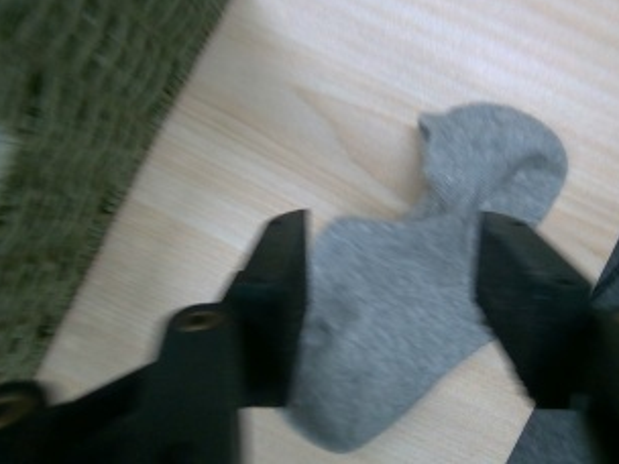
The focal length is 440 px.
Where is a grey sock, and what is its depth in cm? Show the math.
Position in the image: (414, 281)
Edges: (290, 417), (544, 129)
Span in pixels = sqrt((544 - 290)^2 + (417 - 129)^2) = 384 px
Physical span ≈ 14.6 cm
Depth = focal length * physical span / span in pixels = 440 * 14.6 / 384 = 16.7 cm
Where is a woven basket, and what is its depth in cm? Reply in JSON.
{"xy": [37, 106], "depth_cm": 11.4}
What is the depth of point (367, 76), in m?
0.179
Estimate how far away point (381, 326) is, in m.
0.171
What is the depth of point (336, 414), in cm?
17.2
